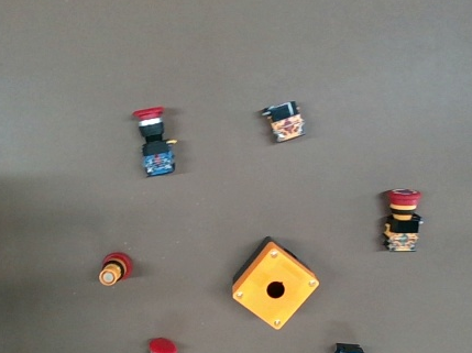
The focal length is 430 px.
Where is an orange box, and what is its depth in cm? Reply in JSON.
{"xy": [273, 283], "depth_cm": 51.3}
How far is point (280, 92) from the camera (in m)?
0.51
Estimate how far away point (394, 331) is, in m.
0.58
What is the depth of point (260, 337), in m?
0.59
